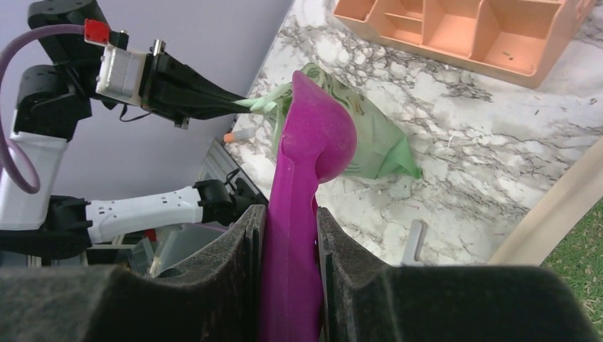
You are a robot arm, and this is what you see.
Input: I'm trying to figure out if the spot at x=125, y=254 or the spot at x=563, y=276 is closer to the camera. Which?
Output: It's the spot at x=563, y=276.
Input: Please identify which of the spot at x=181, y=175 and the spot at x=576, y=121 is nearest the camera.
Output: It's the spot at x=576, y=121.
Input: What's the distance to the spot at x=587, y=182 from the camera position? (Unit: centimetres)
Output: I'd estimate 24.2 cm.
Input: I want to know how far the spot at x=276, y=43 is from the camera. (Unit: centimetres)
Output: 78.9 cm or so.
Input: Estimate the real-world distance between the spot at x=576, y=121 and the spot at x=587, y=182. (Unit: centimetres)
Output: Roughly 16.7 cm.
